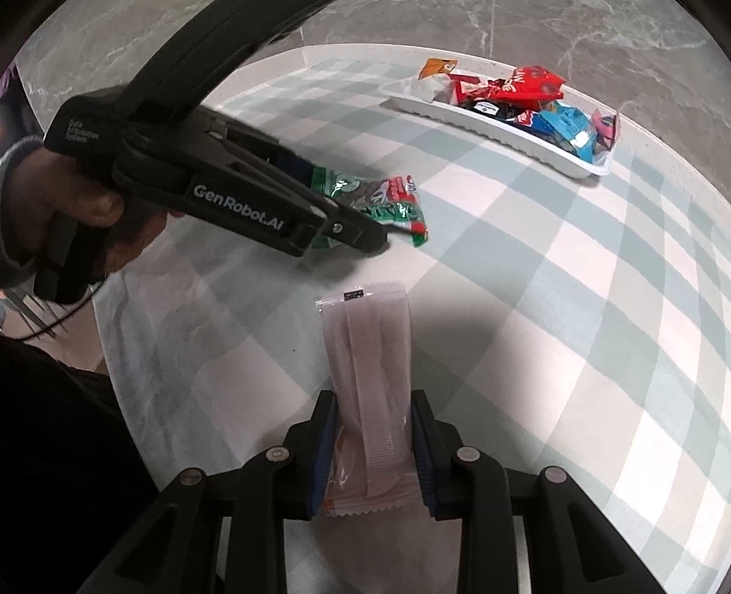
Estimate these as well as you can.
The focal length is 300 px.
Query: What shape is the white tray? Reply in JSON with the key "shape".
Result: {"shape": "long rectangle with rounded corners"}
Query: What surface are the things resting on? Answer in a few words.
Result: A checked tablecloth
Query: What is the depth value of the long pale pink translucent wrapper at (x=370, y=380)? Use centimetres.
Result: About 10.7 cm
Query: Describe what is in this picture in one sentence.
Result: Black gripper jaws are around a pale pink translucent packet, while a hand on the left holds another black gripper near a green and red wrapper.
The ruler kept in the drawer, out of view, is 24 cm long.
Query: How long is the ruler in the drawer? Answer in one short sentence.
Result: The ruler is 24 cm long.
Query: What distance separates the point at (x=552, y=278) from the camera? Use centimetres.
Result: About 15.7 cm
